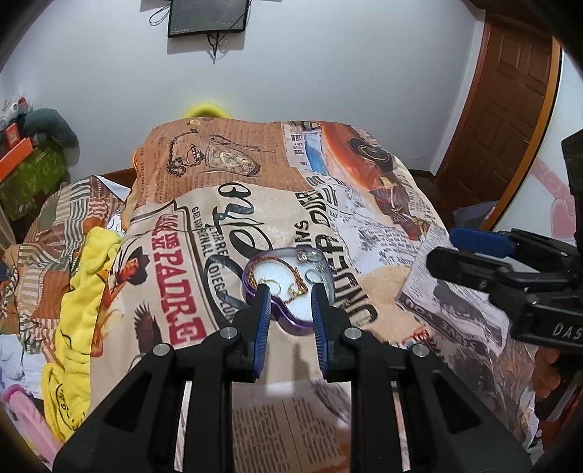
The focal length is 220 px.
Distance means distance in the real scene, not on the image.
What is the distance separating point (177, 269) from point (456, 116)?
7.690 ft

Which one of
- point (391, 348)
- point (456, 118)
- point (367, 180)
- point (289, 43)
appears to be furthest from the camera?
point (456, 118)

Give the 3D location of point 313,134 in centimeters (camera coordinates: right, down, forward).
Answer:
(6.9, -32.3, 67.0)

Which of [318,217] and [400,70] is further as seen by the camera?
[400,70]

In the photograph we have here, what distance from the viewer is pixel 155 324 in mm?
182

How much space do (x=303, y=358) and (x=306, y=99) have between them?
139.2 centimetres

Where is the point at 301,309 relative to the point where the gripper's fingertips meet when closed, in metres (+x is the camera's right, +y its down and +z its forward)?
(0.010, 0.041, 0.090)

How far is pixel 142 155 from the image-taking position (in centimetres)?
42.7

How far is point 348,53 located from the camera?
101.0 centimetres

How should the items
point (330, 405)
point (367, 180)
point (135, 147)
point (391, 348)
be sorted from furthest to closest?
point (135, 147) → point (367, 180) → point (330, 405) → point (391, 348)

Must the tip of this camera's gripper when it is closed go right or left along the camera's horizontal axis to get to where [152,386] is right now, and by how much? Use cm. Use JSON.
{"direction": "left", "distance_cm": 4.3}

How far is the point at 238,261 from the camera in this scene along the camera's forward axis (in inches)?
10.50

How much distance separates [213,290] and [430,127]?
2142 millimetres

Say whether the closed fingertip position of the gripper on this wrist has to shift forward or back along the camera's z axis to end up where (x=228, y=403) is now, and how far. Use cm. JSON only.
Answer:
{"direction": "back", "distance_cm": 8.0}

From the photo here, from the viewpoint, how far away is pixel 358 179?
1.960 ft

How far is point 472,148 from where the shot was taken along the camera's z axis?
1390 mm

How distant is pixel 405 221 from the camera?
17.00 inches

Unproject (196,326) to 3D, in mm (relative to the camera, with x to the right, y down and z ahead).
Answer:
(-92, 89, 189)

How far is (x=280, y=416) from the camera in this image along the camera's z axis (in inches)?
5.70

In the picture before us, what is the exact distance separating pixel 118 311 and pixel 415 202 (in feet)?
2.193

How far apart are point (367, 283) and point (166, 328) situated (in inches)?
9.14

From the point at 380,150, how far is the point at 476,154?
154.4cm

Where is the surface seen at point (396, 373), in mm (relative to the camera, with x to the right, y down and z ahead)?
(37, 50, 63)

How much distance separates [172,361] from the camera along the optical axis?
0.060m

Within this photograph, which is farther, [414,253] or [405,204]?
[405,204]

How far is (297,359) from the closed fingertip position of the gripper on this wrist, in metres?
0.110

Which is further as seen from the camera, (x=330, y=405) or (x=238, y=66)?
(x=238, y=66)
